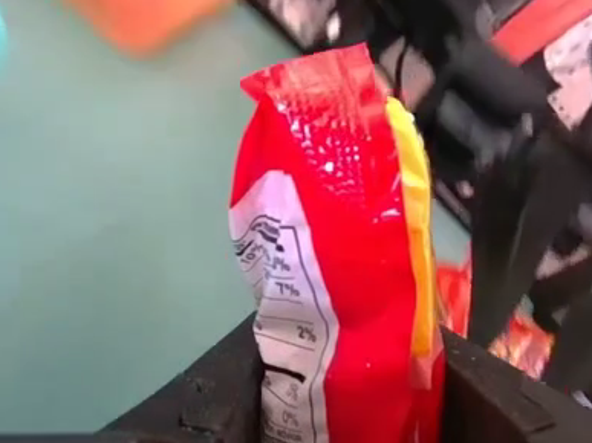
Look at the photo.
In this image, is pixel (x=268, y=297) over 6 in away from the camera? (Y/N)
N.

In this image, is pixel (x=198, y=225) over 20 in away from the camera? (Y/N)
N.

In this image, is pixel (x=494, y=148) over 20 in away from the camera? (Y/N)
N.

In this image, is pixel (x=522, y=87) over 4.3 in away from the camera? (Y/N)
Y.

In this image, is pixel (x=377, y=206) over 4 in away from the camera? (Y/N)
N.

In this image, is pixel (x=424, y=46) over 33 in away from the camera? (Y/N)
N.

